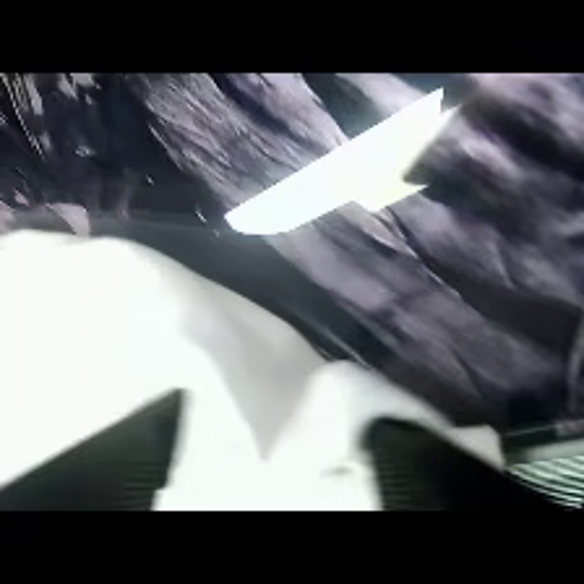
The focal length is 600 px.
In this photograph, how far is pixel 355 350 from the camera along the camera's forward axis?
0.751 ft

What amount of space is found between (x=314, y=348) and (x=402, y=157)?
0.086 m

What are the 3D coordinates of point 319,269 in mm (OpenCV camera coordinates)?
(24, -20, 219)

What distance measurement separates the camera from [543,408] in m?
0.198

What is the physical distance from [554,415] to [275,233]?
0.114 metres

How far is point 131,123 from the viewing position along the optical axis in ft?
0.756

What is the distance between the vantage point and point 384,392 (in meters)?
0.227

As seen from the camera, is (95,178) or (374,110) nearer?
(374,110)

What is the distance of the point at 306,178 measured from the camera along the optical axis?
203 mm

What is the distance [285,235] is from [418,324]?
57mm

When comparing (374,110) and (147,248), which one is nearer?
(374,110)

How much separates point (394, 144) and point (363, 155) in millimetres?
11

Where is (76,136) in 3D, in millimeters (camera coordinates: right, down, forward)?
(-74, -78, 249)

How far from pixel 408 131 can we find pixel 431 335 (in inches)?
2.74

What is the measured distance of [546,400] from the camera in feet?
0.644

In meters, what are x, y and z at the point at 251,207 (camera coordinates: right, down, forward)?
(-0.001, -0.043, 0.221)

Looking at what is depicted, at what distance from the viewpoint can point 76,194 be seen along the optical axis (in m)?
0.266

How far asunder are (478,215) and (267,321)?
9.1 centimetres

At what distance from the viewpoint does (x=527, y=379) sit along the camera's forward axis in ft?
0.643

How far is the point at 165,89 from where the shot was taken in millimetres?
215

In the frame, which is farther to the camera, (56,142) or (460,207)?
(56,142)
